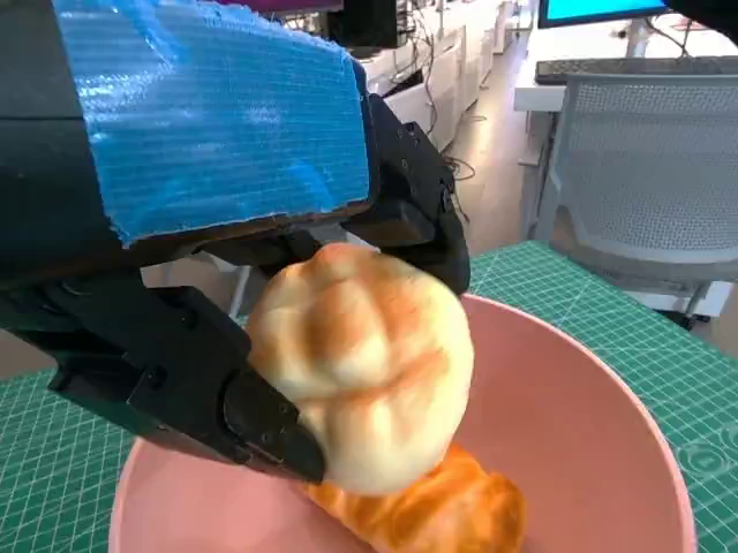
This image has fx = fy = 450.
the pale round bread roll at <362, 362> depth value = 0.117 m
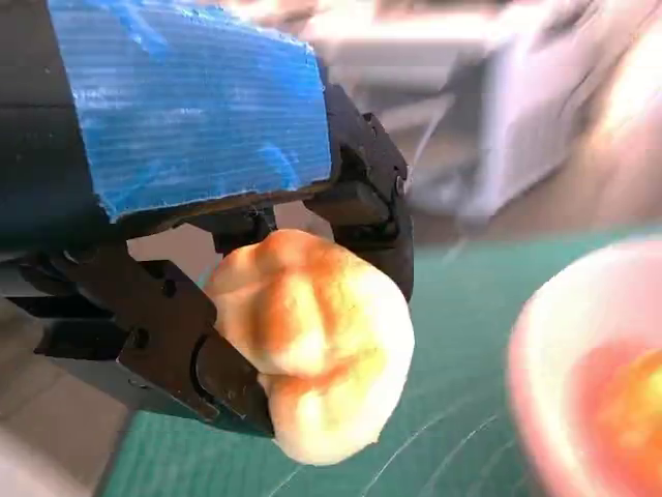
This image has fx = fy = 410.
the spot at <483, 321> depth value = 0.297 m
